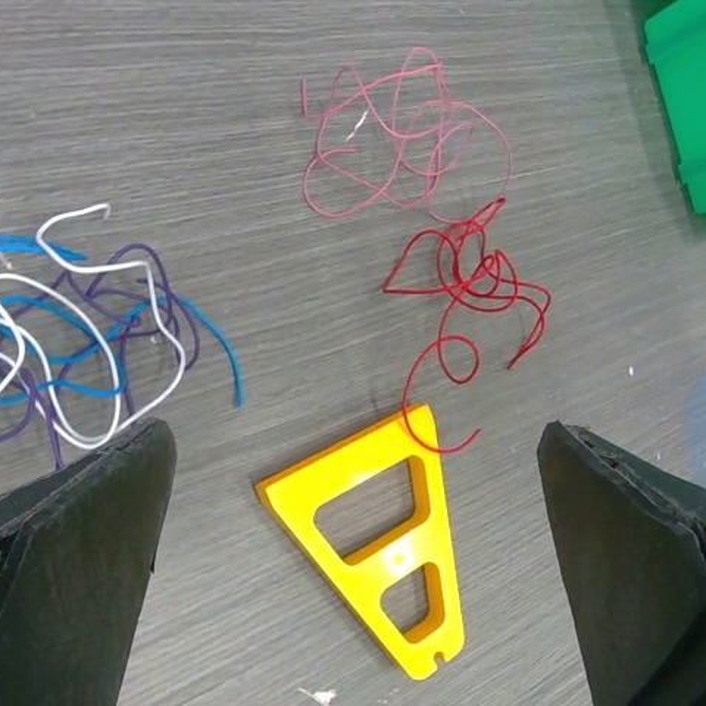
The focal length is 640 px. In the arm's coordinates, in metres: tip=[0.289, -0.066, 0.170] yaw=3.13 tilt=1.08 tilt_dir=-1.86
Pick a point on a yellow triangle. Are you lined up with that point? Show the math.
Yellow triangle: pixel (415, 547)
Going straight down, the gripper lands at: (208, 438)
Gap right in the image ≈ 0.103 m
Gap up in the image ≈ -0.055 m
Image right, in the arm's axes = (cos(yaw), sin(yaw)) = (cos(3.13), sin(3.13)) = (-1.000, 0.012)
Image up, in the arm's axes = (-sin(yaw), cos(yaw)) = (-0.012, -1.000)
Move = gap right × image right + gap up × image up = 0.103 × (-1.000, 0.012) + (-0.055) × (-0.012, -1.000) = (-0.102, 0.056) m
Goal = tip + move = (0.289, -0.066) + (-0.102, 0.056) = (0.187, -0.010) m
Length of the move = √((-0.102)² + 0.056²) = 0.116 m
Lined up (within 0.02 m)? 0.116 ≥ 0.02, so no
